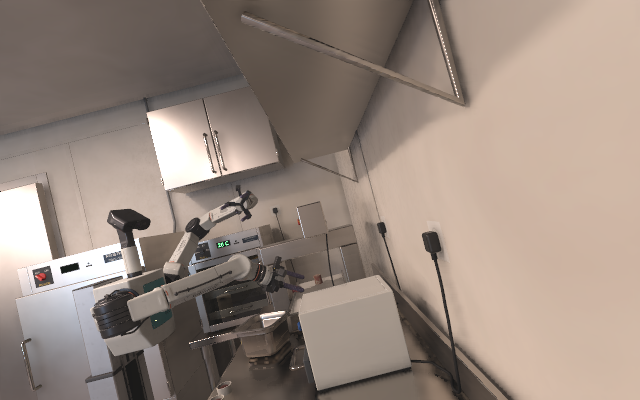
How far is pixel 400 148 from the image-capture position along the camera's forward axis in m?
0.78

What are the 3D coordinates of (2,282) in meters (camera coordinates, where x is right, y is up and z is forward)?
(-2.368, -0.615, 2.579)

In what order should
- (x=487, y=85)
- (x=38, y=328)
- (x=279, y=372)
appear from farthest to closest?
(x=38, y=328), (x=279, y=372), (x=487, y=85)

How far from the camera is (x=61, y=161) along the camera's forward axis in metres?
2.69

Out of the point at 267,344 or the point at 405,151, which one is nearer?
the point at 405,151

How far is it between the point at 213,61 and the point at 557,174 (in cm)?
248.9

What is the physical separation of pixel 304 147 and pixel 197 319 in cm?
172.8

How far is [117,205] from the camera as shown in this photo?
2.68 metres

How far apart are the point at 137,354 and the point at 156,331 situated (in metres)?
0.26

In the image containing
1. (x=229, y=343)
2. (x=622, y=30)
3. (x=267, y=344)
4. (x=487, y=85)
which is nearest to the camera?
(x=622, y=30)

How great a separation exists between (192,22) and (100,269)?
148.7 centimetres

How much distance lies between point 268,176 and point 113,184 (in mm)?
1204

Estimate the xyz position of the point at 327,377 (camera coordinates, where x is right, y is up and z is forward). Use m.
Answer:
(0.018, -0.415, 0.809)

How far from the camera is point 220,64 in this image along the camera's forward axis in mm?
2469

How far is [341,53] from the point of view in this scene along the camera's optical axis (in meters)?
0.42

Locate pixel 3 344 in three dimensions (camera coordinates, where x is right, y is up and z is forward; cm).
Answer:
(-234.8, -107.2, 256.5)

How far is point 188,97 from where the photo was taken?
8.859 feet

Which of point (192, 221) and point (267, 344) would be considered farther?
point (192, 221)

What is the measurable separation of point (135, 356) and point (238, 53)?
1606mm

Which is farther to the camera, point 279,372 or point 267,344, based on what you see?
point 267,344

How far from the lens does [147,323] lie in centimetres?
144.4

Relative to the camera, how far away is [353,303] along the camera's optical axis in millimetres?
814

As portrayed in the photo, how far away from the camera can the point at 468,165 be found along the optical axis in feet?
1.52
